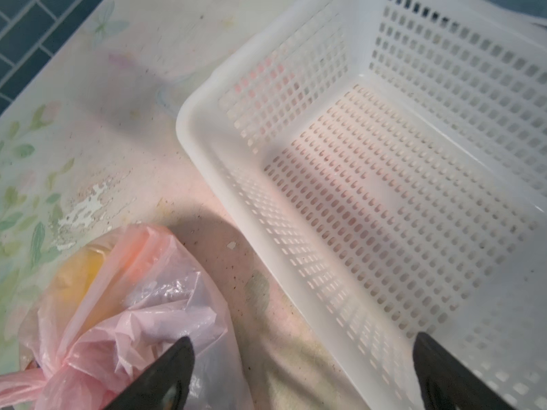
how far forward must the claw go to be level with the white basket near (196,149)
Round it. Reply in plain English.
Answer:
The forward offset of the white basket near (196,149) from the gripper's fingertips along the gripper's axis is 13 cm.
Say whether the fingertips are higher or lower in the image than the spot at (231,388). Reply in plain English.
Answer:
In the image, the fingertips appear higher than the spot at (231,388).
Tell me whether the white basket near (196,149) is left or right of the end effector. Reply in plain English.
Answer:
The white basket near (196,149) lies to the gripper's left.
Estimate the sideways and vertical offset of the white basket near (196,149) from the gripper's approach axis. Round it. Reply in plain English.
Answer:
In the gripper frame, pointing the fingers straight at the white basket near (196,149) calls for a shift of 8 cm left and 4 cm up.
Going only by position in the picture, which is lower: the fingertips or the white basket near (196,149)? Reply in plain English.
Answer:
The fingertips are lower in the picture.
